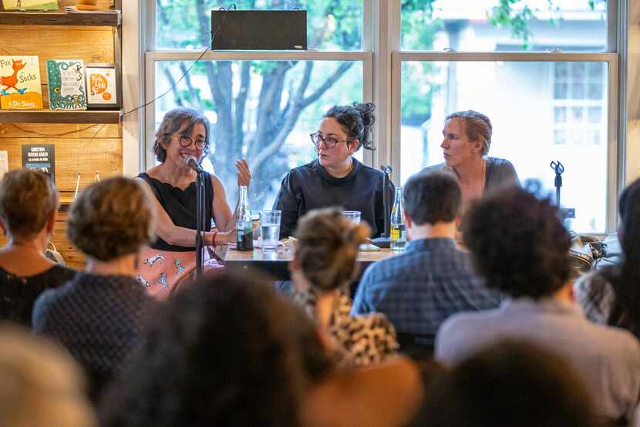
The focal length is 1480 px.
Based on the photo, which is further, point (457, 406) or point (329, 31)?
point (329, 31)

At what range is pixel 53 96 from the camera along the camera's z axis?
24.4 ft

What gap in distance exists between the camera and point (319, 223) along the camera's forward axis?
327cm

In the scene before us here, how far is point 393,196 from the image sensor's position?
7.03m

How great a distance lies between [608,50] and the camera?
8.23 meters

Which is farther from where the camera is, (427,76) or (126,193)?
(427,76)

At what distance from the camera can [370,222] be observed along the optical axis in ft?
23.4

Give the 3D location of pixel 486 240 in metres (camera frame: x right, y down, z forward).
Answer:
(0.34, 0.05, 3.01)

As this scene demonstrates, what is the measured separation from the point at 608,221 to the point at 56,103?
3125 millimetres

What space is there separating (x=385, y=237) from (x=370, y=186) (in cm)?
75

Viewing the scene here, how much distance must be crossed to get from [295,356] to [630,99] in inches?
257

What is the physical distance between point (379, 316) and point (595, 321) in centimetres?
70

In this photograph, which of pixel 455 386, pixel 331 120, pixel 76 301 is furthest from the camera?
pixel 331 120

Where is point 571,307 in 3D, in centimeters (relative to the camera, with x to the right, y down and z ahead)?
(51, 19, 299)

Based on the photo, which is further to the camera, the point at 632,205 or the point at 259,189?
the point at 259,189

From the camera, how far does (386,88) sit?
7.99m

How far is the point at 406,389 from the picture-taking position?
105 inches

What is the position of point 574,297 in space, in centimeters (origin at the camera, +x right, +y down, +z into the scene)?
(63, 21, 367)

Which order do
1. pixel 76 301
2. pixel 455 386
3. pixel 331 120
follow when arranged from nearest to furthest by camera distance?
pixel 455 386 → pixel 76 301 → pixel 331 120

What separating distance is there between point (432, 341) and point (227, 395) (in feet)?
7.24

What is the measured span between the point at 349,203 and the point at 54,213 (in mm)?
3171

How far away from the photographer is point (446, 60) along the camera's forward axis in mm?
8090

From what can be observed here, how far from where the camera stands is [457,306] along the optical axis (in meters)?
3.86
